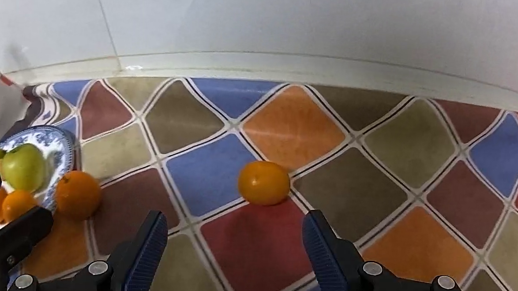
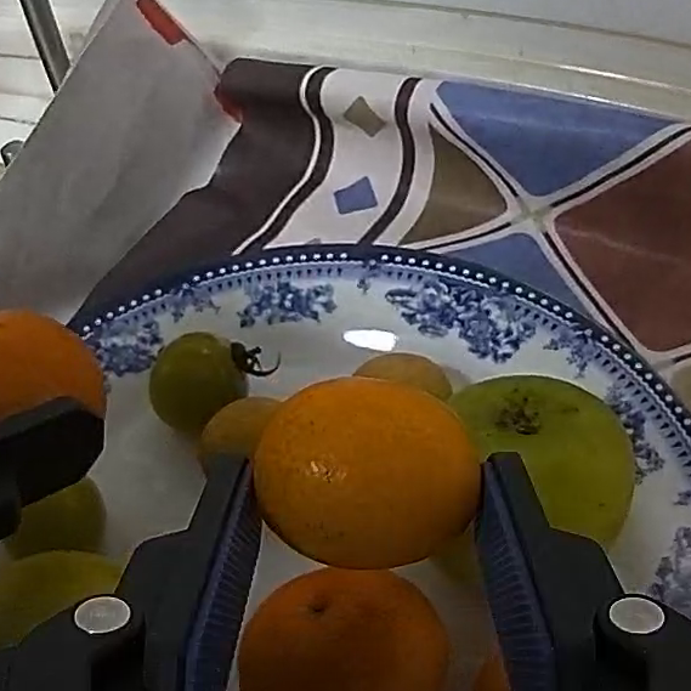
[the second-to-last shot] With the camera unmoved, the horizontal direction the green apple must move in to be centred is right.
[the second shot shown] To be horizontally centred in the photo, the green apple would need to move left.
